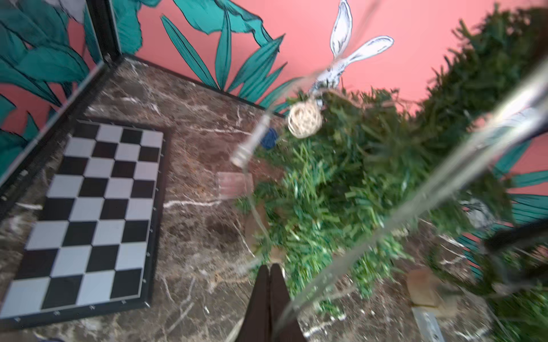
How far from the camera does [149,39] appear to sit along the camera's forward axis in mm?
459

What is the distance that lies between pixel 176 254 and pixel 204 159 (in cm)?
18.0

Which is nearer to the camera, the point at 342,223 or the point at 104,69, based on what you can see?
the point at 342,223

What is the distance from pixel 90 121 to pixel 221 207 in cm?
26.5

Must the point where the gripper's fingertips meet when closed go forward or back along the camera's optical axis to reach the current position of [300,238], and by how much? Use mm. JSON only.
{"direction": "forward", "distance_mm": 90}

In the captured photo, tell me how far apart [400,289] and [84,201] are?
2.176ft

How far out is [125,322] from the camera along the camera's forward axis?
0.847 feet

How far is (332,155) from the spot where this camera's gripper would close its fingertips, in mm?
106

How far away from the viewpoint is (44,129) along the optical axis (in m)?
0.359

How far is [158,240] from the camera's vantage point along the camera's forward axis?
1.019 feet

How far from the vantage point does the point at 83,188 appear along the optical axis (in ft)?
0.927

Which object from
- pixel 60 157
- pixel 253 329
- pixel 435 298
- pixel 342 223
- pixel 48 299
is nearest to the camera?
pixel 253 329

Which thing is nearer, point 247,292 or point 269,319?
point 269,319

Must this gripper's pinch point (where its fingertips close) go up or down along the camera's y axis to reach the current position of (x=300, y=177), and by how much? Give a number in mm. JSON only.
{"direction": "up", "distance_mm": 41}

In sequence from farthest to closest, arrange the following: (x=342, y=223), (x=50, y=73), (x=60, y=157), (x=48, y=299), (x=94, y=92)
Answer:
(x=94, y=92)
(x=50, y=73)
(x=60, y=157)
(x=48, y=299)
(x=342, y=223)

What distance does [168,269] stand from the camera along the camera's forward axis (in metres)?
0.303

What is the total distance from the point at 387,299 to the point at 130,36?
2.735 ft

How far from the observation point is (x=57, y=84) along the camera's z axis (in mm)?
363

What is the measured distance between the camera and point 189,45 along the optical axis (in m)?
0.468

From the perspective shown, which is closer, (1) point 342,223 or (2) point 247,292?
(1) point 342,223

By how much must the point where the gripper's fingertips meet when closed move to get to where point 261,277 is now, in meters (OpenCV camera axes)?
(-0.004, -0.005, -0.012)

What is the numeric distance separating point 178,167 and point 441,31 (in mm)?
641

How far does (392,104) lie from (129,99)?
1.572 ft

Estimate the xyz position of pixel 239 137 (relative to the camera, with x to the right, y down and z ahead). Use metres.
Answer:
(-0.075, -0.068, 0.484)

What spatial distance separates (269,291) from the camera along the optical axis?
75 mm

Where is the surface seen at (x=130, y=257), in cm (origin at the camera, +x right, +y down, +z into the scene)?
(-19.3, 12.0, 26.8)

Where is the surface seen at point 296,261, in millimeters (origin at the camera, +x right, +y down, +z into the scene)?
(28, 91, 196)
